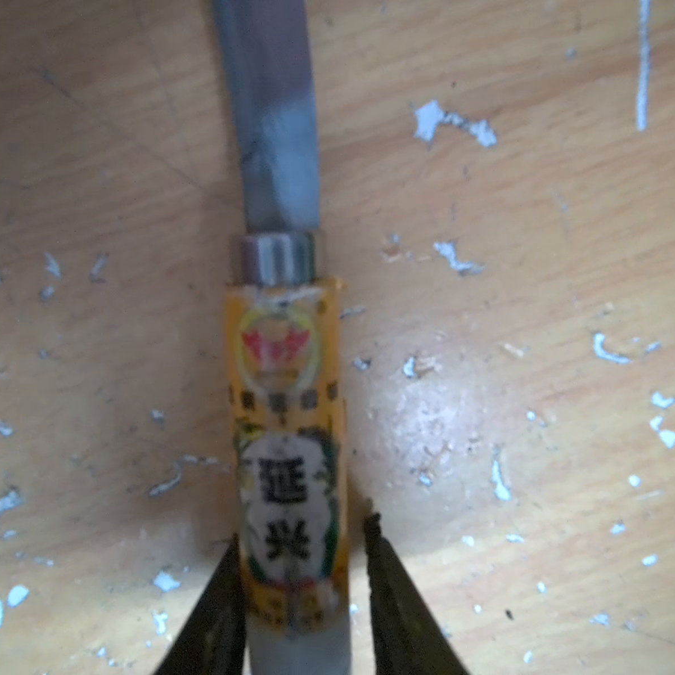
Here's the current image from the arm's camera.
Input: I'm trying to aim at the blade at (276, 71) — tell me the sideways and up/down shift.
A) 0.2 in left, 3.8 in up B) 0.2 in left, 3.8 in down
Output: A) 0.2 in left, 3.8 in up
Input: remaining gripper advance to the blade at (276, 71)?
Output: 0.6 in.
